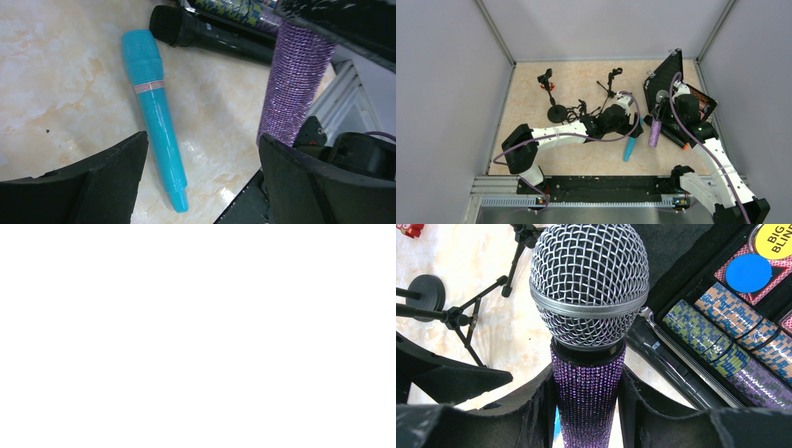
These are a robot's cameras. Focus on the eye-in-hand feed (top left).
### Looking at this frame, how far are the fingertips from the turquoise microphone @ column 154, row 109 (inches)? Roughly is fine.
About 4 inches

